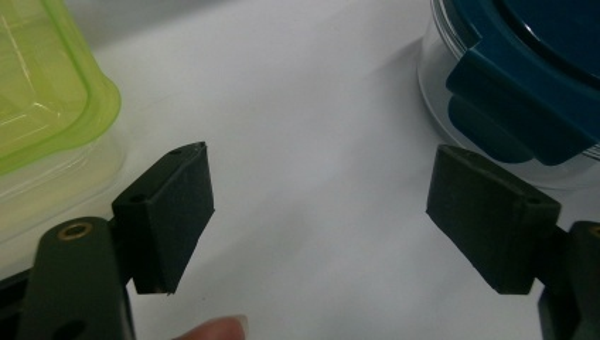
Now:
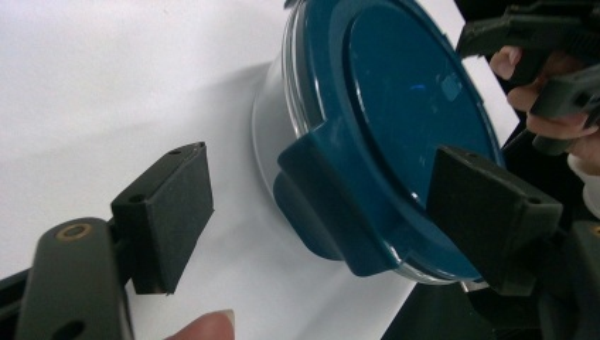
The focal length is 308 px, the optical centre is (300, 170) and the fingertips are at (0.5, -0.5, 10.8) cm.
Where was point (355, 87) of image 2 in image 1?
[508, 7]
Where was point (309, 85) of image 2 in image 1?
[460, 20]
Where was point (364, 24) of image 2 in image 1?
out of view
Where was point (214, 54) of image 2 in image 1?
[376, 45]
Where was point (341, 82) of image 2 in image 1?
[491, 8]
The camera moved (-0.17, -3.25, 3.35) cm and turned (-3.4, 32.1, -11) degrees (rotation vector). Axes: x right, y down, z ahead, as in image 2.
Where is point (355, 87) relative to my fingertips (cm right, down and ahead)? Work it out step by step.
Match in image 1: (508, 7)
Lens distortion: small
Corrected for the turn = (508, 7) rotated by (3.4, -32.1, 11) degrees = (336, 38)
Disparity in y = 38 - 87 = -49 px
Pixels from centre = 38 - 170 = -132 px
Depth = (focal length · move down - pixels from centre · move ahead) / disparity = (308 · (-3.25) - (-132) · 3.35) / (-49) = (-1001 - (-442.2)) / (-49) = -558.8 / (-49) = 11.4 cm
Right of the camera = (x - centre x) · depth / focal length = (355 - 300) · 11.4 / 308 = 2.0 cm
Down from the camera = (y - centre y) · depth / focal length = (87 - 170) · 11.4 / 308 = -3.1 cm
Offset = (right, down, depth) - fingertips = (2.0, -3.1, 11.4) - (0.5, -0.5, 10.8) = (1.5, -2.6, 0.6) cm
Between the fingers? no
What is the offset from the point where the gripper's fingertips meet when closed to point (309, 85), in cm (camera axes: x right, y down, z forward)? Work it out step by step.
Match in image 1: (460, 20)
Lens distortion: small
Corrected for the turn = (460, 20) rotated by (3.4, -32.1, 11) degrees = (301, 33)
Disparity in y = 33 - 85 = -52 px
Pixels from centre = 33 - 170 = -137 px
Depth = (focal length · move down - pixels from centre · move ahead) / disparity = (308 · (-3.25) - (-137) · 3.35) / (-52) = (-1001 - (-458.95)) / (-52) = -542.05 / (-52) = 10.4 cm
Right of the camera = (x - centre x) · depth / focal length = (309 - 300) · 10.4 / 308 = 0.3 cm
Down from the camera = (y - centre y) · depth / focal length = (85 - 170) · 10.4 / 308 = -2.9 cm
Offset = (right, down, depth) - fingertips = (0.3, -2.9, 10.4) - (0.5, -0.5, 10.8) = (-0.2, -2.4, -0.4) cm
Between the fingers? no
